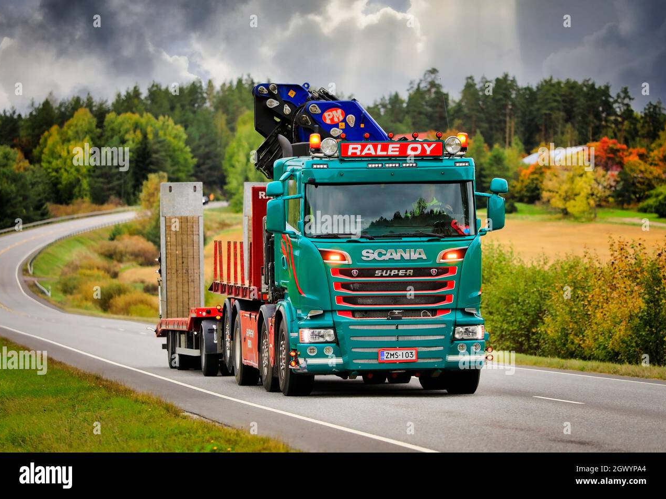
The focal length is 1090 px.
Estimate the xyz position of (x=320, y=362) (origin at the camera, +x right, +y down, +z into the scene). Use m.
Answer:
(-0.17, 1.62, 15.62)

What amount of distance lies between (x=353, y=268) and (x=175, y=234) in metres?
10.0

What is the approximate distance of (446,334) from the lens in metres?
15.8

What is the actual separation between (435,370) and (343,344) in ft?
4.99

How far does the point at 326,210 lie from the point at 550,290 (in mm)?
21599

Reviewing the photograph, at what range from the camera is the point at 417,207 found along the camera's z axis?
51.9ft

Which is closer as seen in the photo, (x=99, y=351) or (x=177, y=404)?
(x=177, y=404)

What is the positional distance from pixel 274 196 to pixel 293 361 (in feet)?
8.42

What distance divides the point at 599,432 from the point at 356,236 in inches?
187

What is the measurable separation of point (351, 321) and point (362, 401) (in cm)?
128

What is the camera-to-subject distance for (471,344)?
15938mm

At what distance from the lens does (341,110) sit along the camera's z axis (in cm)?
1956

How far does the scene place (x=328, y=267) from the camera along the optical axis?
15477 millimetres

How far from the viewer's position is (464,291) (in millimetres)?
15750

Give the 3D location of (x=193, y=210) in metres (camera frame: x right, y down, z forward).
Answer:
(-3.15, -0.88, 24.59)

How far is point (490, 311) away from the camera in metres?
39.4

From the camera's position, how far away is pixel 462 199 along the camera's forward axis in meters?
15.9

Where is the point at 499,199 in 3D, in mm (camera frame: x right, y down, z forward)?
(2436, -729, 15915)

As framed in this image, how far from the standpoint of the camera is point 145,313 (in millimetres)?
69935
